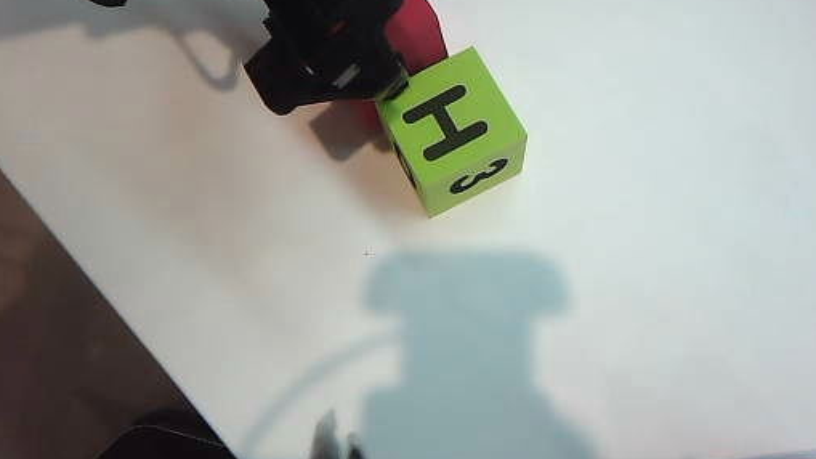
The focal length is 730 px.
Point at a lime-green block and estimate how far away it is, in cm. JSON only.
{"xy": [456, 132], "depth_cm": 31.7}
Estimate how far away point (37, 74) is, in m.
0.404
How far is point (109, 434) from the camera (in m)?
1.085
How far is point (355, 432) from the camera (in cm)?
32.8
